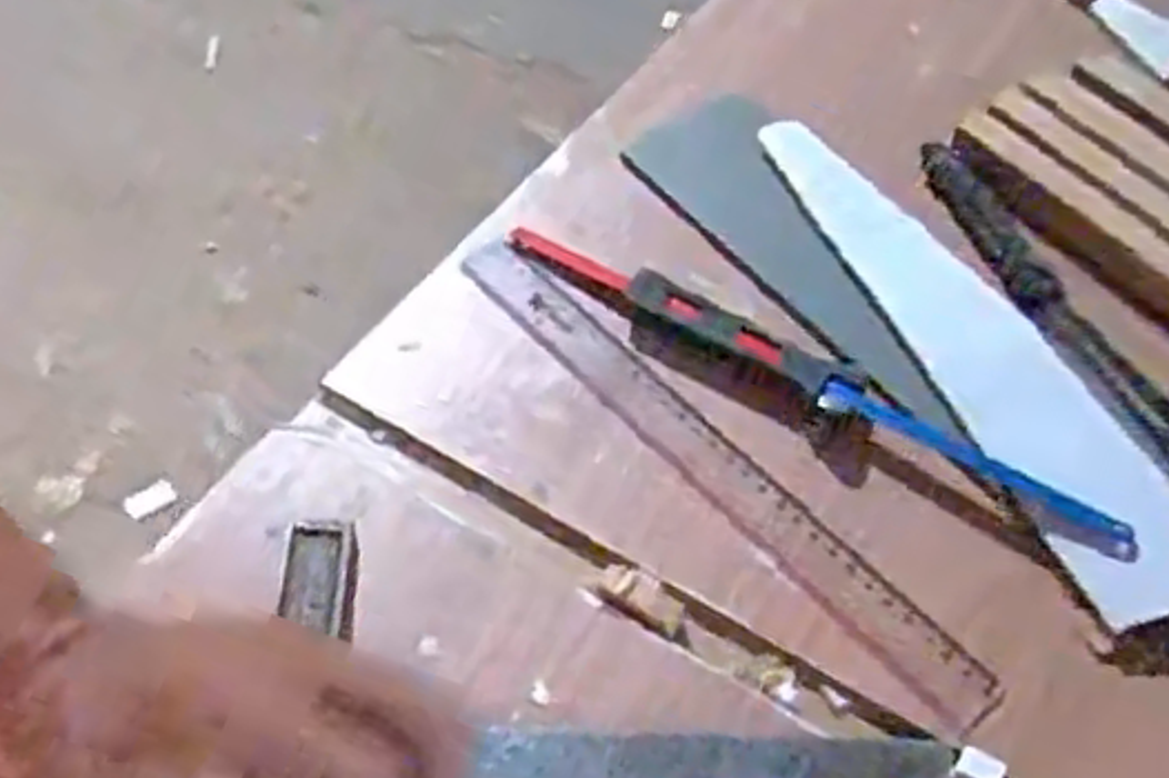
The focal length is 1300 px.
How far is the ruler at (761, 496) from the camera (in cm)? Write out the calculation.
Opposite edges: (488, 243), (984, 719)
Physical span: about 29.4 cm
Apparent span = sqrt((984 - 488)^2 + (719 - 243)^2) = 687 px
Depth = focal length * physical span / apparent span = 1300 * 29.4 / 687 = 55.6 cm
